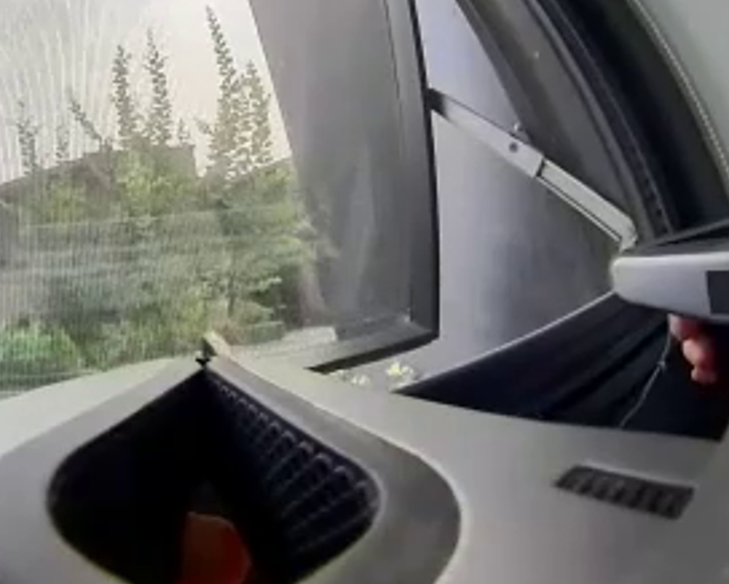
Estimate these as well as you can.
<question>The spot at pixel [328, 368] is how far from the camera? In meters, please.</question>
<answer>0.579</answer>
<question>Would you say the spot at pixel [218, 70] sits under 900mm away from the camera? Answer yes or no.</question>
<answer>Yes.</answer>
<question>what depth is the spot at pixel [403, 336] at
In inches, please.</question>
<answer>25.3</answer>
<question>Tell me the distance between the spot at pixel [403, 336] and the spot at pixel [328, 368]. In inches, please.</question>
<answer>5.0</answer>
